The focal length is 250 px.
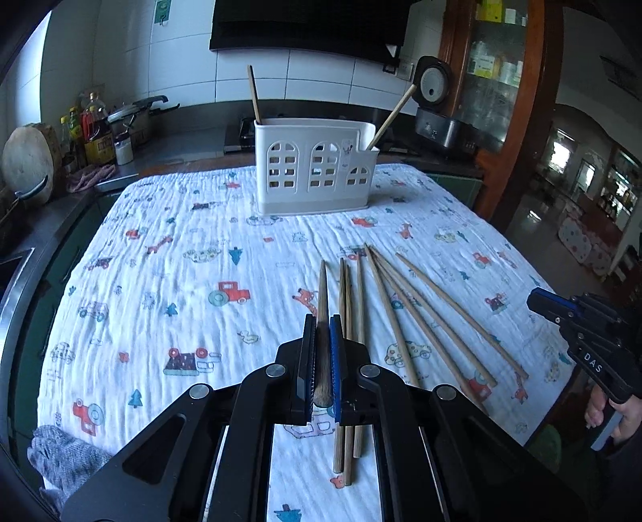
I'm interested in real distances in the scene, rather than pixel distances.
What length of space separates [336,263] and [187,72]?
111.0 centimetres

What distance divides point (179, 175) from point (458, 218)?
62.3 cm

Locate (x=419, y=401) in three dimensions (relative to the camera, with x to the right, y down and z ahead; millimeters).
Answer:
(30, 44, 63)

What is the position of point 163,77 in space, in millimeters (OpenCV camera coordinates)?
(-707, -803, 692)

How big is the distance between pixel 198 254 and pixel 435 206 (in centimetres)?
46.2

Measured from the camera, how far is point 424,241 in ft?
1.204

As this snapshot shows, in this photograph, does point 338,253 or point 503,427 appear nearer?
point 503,427

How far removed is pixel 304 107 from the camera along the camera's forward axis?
1018 millimetres

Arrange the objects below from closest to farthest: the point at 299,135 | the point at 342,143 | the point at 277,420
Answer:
1. the point at 277,420
2. the point at 299,135
3. the point at 342,143

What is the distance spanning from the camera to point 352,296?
0.877 feet

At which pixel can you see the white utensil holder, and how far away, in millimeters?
[315,167], 343 millimeters

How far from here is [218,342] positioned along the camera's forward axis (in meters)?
0.206

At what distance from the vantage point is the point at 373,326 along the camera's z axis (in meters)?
0.240

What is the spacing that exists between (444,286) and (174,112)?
119.3 centimetres

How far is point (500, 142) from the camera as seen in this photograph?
88.7 centimetres

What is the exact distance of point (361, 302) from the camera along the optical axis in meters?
0.258

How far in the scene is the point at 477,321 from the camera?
0.831ft

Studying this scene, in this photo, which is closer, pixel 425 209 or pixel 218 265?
pixel 218 265
